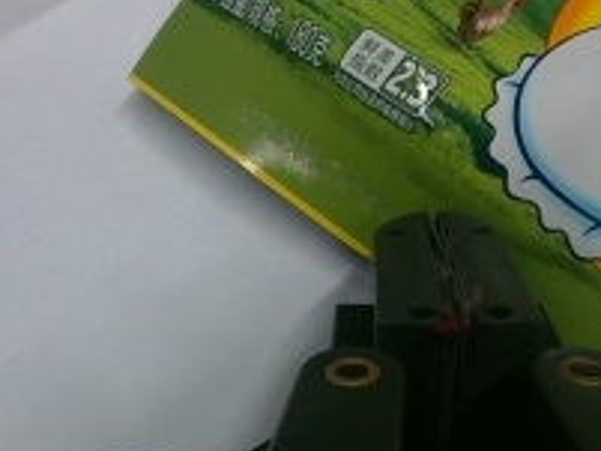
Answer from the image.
Input: Is the camera closer to the point at (x=330, y=398) than to the point at (x=183, y=97)?
Output: Yes
Input: Measure how far the point at (x=438, y=55) and the point at (x=183, y=97) are from each other. I need it in centimetres. Roughly is fine.
Output: 5
Input: Depth to the point at (x=255, y=49), please. I need it in centimetres. Roughly is fine.
Output: 13
